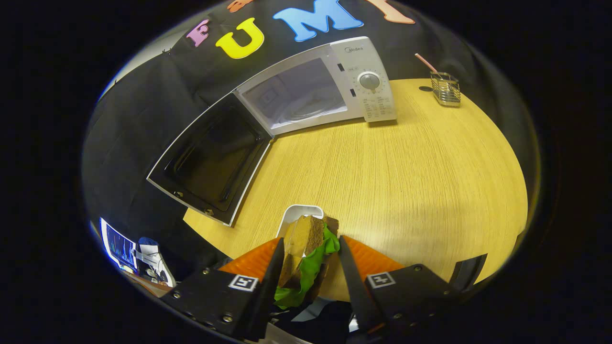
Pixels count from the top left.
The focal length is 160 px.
> So how far is the white microwave seen at x=363, y=81 from the surface at x=233, y=158, in centimeters? Tell me briefly.
Estimated: 37.2 centimeters.
> Could you estimate how far the white microwave seen at x=363, y=81 is from the camera, in centimeters? Answer in a sentence.
It's about 23.3 centimeters away.
> How far is the wooden table seen at x=406, y=166 from me, looking through this camera, in centimeters? Answer in a sentence.
That's 23.8 centimeters.
